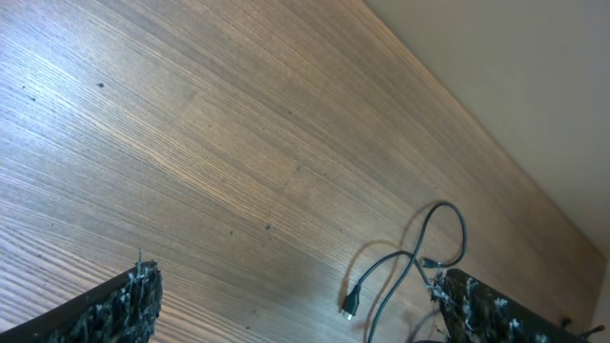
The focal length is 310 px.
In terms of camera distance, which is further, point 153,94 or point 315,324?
point 315,324

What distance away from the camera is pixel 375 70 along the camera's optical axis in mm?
503

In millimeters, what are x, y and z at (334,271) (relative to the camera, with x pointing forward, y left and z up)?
(466, -42, -149)

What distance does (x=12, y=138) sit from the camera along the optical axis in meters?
0.303

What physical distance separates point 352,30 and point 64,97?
0.393 meters

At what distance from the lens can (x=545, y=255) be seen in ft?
2.363

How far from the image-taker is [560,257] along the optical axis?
749mm

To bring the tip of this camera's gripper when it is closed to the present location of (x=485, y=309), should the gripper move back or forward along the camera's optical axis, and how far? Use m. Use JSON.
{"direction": "back", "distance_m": 0.021}

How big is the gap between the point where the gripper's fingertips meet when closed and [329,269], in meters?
0.385

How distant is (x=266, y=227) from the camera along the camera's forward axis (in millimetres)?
419

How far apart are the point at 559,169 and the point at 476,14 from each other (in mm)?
403

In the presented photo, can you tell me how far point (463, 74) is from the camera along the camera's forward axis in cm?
53.2

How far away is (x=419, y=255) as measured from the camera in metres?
0.543

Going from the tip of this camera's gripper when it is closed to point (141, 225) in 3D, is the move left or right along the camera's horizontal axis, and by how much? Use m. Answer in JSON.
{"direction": "left", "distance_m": 0.188}

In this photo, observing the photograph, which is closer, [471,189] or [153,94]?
[153,94]

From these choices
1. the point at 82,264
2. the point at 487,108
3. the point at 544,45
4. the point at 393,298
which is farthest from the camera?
the point at 487,108

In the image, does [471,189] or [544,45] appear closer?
[544,45]

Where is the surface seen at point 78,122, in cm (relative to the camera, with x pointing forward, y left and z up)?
(32.7, 24.3, 5.4)

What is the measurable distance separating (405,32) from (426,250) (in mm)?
378

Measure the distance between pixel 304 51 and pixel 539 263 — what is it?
71.9cm

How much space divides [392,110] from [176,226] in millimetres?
375

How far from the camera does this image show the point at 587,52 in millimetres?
401

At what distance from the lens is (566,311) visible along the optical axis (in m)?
0.761

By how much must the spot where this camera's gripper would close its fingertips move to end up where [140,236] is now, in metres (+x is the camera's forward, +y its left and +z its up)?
(0.257, 0.189, -0.040)

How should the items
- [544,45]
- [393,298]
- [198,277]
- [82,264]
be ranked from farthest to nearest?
[393,298]
[544,45]
[198,277]
[82,264]

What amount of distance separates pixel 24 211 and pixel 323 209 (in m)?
0.344

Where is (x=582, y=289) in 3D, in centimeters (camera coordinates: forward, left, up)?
(79.5, -71.9, -30.3)
